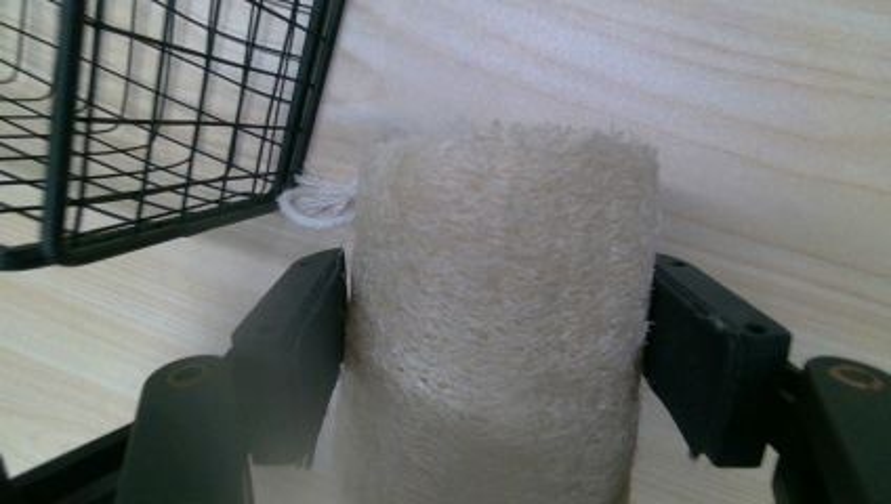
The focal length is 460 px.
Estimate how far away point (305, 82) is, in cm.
12.8
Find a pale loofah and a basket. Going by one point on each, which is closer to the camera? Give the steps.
Pale loofah: pixel (505, 225), depth ≈ 6.8 cm
Basket: pixel (162, 91), depth ≈ 13.8 cm
Depths: 6.8 < 13.8
Answer: pale loofah
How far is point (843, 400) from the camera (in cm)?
5.8
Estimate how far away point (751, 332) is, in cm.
6.6
